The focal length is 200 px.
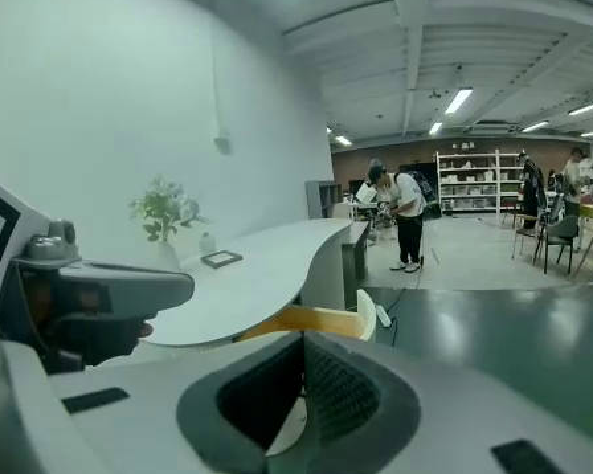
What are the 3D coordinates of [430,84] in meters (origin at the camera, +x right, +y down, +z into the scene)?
(2.134, -2.454, 2.336)

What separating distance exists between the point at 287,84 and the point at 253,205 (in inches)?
49.84

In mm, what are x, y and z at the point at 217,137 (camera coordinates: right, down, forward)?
(-405, -509, 925)

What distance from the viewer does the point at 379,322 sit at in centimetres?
125.8

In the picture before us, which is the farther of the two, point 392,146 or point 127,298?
point 392,146

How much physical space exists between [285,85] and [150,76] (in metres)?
1.270

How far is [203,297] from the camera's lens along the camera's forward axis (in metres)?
0.466

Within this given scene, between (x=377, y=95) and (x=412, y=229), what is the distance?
8.002ft

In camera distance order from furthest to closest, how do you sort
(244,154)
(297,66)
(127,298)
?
(297,66)
(244,154)
(127,298)

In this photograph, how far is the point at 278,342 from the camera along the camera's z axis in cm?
9.2

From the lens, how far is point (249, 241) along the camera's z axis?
977mm

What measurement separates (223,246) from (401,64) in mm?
3125

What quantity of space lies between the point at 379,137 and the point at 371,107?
1.515 metres

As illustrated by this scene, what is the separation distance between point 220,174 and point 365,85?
3.026 metres

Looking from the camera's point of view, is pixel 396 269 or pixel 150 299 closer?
pixel 150 299

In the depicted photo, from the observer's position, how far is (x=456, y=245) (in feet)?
9.177

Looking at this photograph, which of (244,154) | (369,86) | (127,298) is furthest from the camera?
(369,86)

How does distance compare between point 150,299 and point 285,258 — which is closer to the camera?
point 150,299

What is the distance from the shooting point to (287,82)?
1.560m

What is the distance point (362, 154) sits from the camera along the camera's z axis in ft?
16.476

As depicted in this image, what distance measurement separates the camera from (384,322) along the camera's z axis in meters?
1.236

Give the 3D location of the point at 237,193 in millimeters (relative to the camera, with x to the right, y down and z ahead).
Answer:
(-332, -241, 1090)

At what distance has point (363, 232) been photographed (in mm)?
2157
